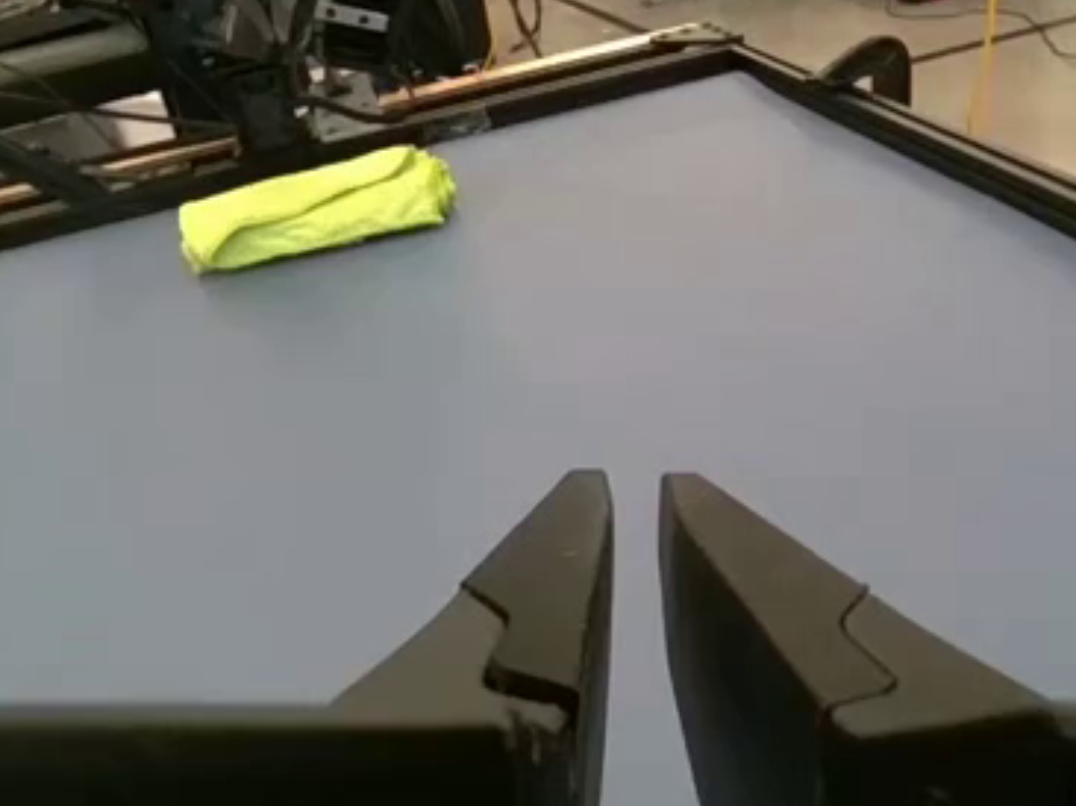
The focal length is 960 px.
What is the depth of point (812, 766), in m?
0.06
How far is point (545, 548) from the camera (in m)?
0.08
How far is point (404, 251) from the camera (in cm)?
60.5
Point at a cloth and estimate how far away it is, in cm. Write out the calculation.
Pixel: (377, 195)
Edges: (183, 237), (450, 178)
Size in the image = sqrt((450 - 183)**2 + (237 - 178)**2) = 273 px
Physical size ~ 17.9 cm
Distance = focal length * physical size / size in the image = 960 * 17.9 / 273 = 62.9 cm
